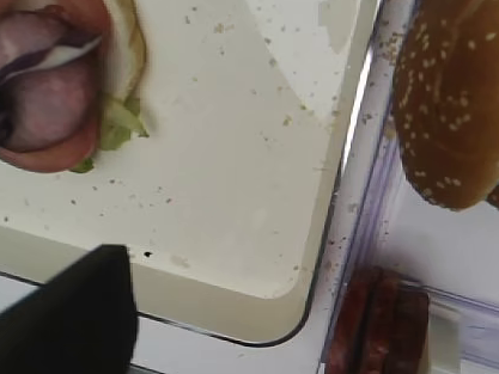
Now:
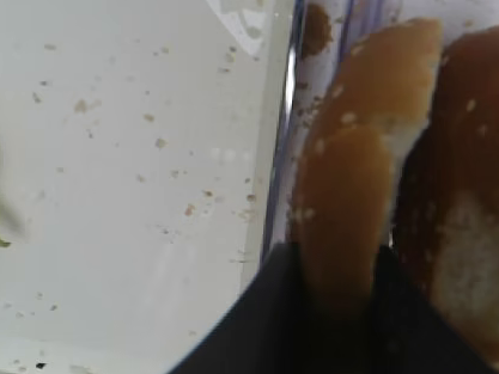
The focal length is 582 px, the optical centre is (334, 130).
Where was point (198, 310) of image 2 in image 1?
[281, 210]
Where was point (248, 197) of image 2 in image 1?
[333, 113]
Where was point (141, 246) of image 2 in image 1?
[245, 150]
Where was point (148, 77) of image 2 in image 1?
[271, 8]
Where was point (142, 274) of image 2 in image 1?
[242, 174]
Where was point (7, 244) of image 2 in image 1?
[147, 136]
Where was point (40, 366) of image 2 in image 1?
[147, 254]
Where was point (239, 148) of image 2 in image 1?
[331, 70]
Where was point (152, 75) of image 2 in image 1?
[274, 7]
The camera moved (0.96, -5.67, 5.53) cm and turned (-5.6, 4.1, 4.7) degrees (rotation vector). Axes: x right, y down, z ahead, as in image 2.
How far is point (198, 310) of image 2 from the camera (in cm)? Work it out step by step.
In image 1: (281, 210)
Lens distortion: small
Corrected for the turn = (281, 210) rotated by (5.6, -4.1, -4.7) degrees = (244, 159)
Disparity in y = 159 - 310 = -151 px
Pixels from centre = 159 - 130 = 29 px
Depth = (focal length × move down - pixels from centre × move ahead) / disparity = (582 × (-5.67) - 29 × 5.53) / (-151) = (-3299.94 - 160.37) / (-151) = -3460.31 / (-151) = 22.9 cm
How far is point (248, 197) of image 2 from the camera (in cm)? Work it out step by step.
In image 1: (333, 113)
Lens distortion: small
Corrected for the turn = (333, 113) rotated by (5.6, -4.1, -4.7) degrees = (287, 57)
Disparity in y = 57 - 197 = -140 px
Pixels from centre = 57 - 130 = -73 px
Depth = (focal length × move down - pixels from centre × move ahead) / disparity = (582 × (-5.67) - (-73) × 5.53) / (-140) = (-3299.94 - (-403.69)) / (-140) = -2896.25 / (-140) = 20.7 cm
